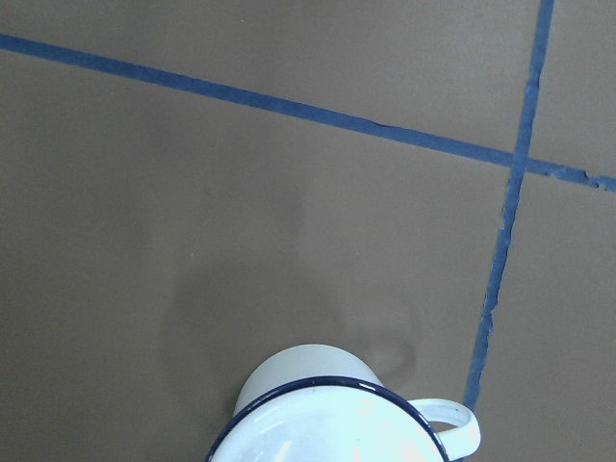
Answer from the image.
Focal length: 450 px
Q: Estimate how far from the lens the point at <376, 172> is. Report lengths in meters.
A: 0.294 meters.
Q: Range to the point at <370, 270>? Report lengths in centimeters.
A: 29.2 centimeters.
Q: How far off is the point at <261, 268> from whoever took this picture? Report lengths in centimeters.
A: 28.8 centimeters.
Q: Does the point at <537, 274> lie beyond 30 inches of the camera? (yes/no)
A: No.
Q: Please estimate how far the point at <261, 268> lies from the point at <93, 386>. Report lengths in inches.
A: 5.0 inches.
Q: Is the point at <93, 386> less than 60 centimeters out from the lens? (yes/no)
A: Yes.
